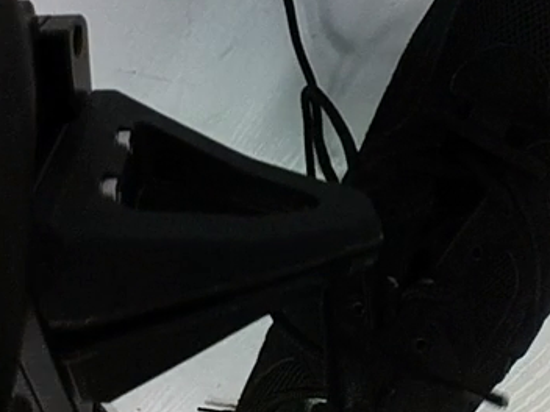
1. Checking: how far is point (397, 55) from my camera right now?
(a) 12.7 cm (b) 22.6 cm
b
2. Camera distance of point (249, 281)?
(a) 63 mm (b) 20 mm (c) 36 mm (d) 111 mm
d
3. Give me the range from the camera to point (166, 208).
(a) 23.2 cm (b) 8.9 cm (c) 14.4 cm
c
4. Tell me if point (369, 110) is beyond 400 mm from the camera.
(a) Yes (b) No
b
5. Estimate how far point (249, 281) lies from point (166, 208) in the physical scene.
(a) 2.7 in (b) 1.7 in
b
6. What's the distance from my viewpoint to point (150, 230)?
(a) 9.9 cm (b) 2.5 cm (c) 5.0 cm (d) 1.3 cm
a
